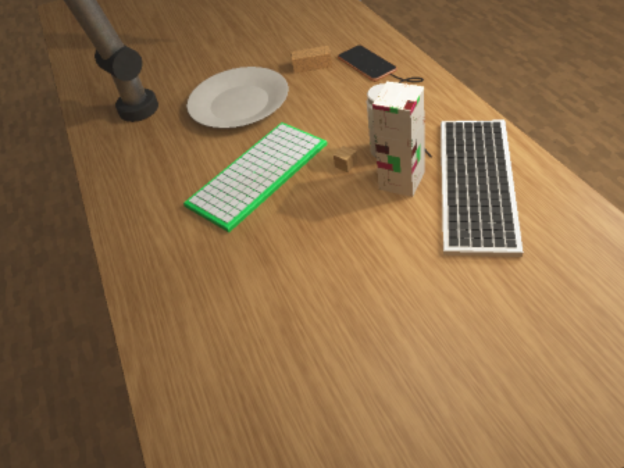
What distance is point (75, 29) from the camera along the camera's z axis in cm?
179.7

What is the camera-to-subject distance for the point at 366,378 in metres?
0.896

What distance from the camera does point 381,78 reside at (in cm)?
140.2

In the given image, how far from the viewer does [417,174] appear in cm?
112.2

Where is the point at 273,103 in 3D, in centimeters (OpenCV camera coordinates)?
(-9.1, -30.8, 138.0)

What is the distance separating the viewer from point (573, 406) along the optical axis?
827 mm

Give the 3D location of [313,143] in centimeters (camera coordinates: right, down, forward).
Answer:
(0.4, -19.3, 125.2)

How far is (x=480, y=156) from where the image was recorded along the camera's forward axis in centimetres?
115.6

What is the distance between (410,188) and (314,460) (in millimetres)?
520

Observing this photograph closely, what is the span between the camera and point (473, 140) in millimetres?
1188

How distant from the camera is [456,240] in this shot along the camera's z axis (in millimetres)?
1023

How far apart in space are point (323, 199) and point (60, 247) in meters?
1.641

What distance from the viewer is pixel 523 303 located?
944 mm

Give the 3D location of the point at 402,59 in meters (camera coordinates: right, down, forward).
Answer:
(0.225, -0.435, 1.451)

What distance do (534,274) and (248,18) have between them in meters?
1.142

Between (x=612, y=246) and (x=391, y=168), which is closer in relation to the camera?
(x=612, y=246)

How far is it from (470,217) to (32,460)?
5.033 feet

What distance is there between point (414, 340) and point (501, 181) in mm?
372

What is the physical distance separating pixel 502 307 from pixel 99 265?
0.722 meters
